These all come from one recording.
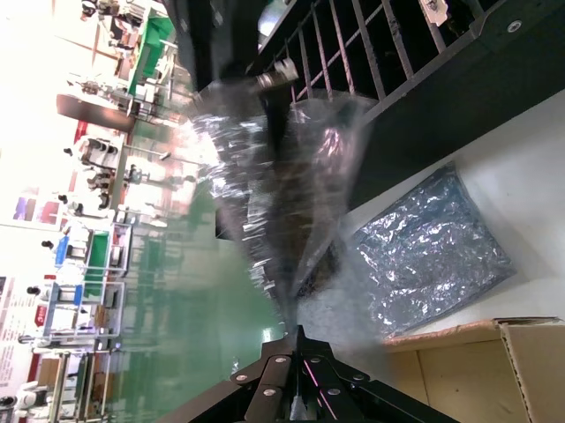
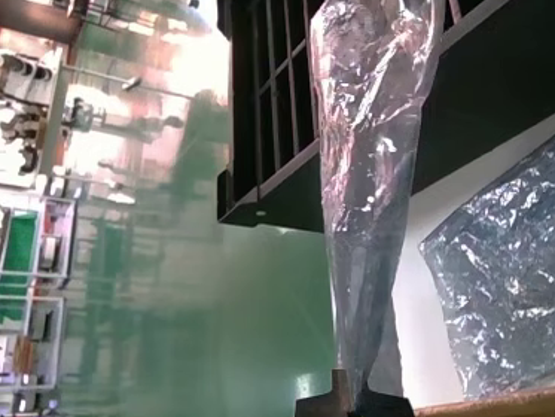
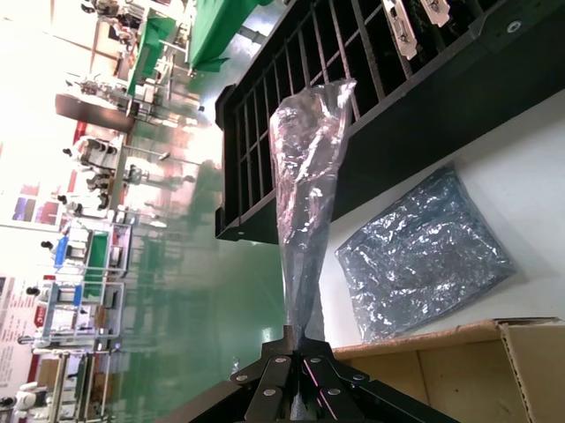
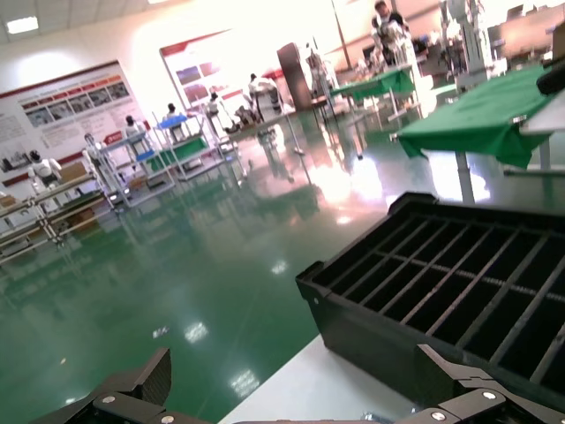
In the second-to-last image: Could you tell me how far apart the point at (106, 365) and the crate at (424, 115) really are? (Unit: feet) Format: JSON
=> {"answer_ft": 22.1}
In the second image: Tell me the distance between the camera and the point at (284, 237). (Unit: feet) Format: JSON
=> {"answer_ft": 9.4}
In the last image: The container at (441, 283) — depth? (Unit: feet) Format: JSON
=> {"answer_ft": 1.7}
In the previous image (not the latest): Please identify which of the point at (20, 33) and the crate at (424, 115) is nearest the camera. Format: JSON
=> {"answer": "crate at (424, 115)"}
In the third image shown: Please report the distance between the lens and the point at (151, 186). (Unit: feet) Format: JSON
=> {"answer_ft": 20.8}
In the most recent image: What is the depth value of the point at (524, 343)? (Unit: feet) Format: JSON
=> {"answer_ft": 1.3}
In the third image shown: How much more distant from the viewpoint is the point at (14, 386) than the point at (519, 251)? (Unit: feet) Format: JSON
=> {"answer_ft": 17.4}
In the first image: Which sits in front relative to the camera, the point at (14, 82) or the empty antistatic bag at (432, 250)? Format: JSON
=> {"answer": "empty antistatic bag at (432, 250)"}
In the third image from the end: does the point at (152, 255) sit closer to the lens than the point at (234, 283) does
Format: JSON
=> {"answer": false}
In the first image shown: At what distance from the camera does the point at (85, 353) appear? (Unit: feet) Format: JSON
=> {"answer_ft": 18.5}
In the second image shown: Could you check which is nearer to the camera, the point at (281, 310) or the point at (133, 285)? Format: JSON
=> {"answer": "point at (281, 310)"}
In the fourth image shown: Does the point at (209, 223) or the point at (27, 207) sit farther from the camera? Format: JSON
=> {"answer": "point at (27, 207)"}
